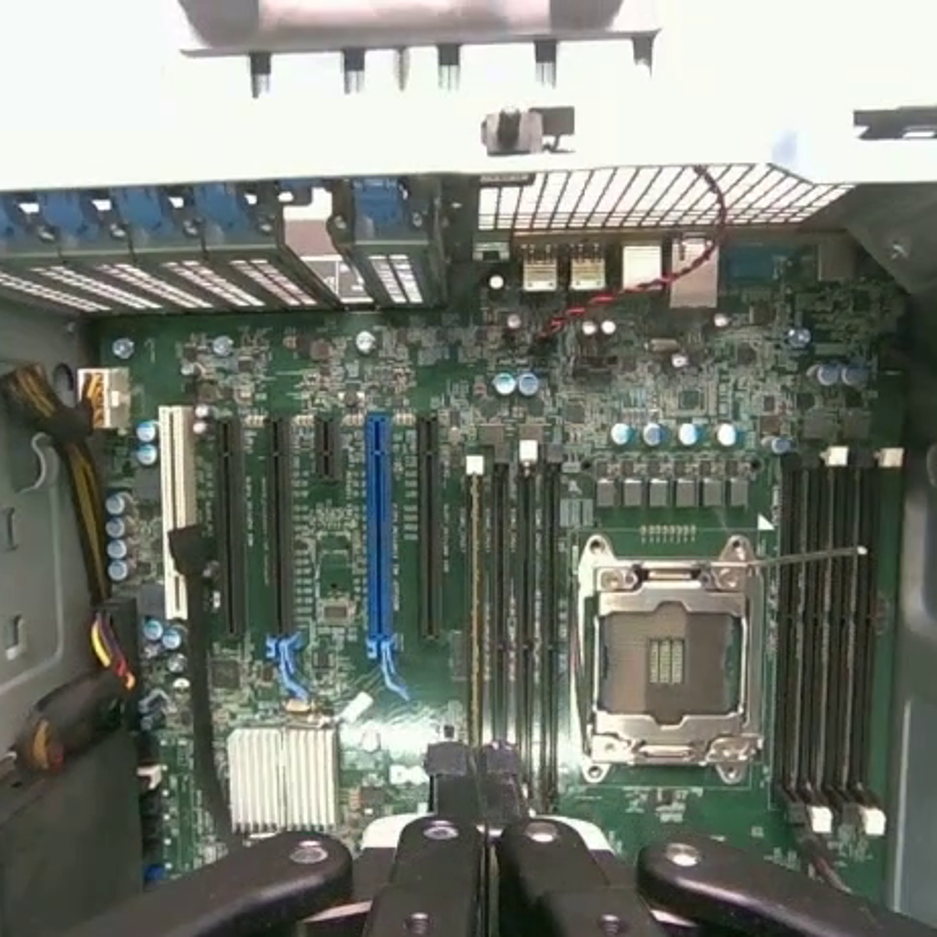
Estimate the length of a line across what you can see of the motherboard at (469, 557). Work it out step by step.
Physical span ~ 31.8 cm
Endpoints: (108, 547), (894, 569)
Apparent span = sqrt((894 - 108)**2 + (569 - 547)**2) = 786 px
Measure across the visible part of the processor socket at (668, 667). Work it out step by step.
Physical span ~ 8.4 cm
Endpoints: (668, 559), (668, 764)
Apparent span = 764 - 559 = 205 px
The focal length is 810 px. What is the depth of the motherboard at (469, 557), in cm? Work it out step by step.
Depth = focal length * physical span / apparent span = 810 * 31.8 / 786 = 32.8 cm
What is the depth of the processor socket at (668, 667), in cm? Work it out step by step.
Depth = focal length * physical span / apparent span = 810 * 8.4 / 205 = 33.2 cm
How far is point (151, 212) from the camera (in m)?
0.20
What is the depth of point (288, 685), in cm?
32.0
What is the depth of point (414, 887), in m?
0.09
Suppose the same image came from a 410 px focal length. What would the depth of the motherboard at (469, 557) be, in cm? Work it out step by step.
Depth = focal length * physical span / apparent span = 410 * 31.8 / 786 = 16.6 cm
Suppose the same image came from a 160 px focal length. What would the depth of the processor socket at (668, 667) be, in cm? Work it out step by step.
Depth = focal length * physical span / apparent span = 160 * 8.4 / 205 = 6.6 cm
